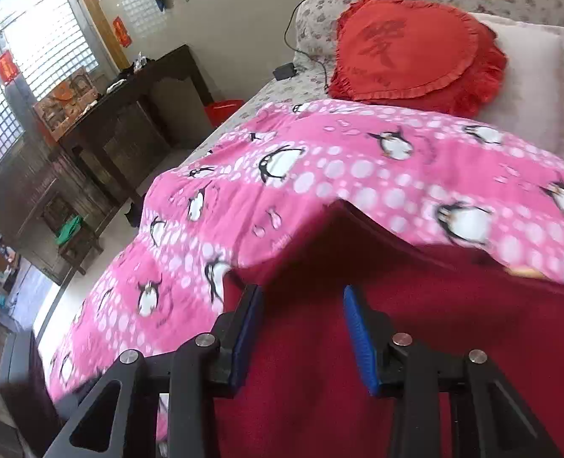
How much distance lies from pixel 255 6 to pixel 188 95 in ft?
2.792

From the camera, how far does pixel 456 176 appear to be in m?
0.195

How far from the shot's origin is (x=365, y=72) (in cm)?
44.4

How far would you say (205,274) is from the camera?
0.258 metres

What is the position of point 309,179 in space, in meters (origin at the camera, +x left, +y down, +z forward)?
(-0.025, -0.045, 0.234)

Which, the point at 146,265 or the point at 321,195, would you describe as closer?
the point at 321,195

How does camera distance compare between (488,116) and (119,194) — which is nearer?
(488,116)

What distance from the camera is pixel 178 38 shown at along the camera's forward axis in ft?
3.972

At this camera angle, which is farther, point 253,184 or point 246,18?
point 246,18

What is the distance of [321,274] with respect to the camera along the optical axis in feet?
0.532

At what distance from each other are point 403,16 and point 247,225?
51.4 cm

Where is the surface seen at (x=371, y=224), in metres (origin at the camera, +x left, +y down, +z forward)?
(-0.056, -0.003, 0.156)

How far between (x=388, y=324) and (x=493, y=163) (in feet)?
0.701

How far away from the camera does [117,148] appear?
1.768m

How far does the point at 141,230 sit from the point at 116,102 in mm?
1107

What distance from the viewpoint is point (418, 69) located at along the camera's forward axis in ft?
1.172

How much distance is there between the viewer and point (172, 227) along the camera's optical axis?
1.067 feet
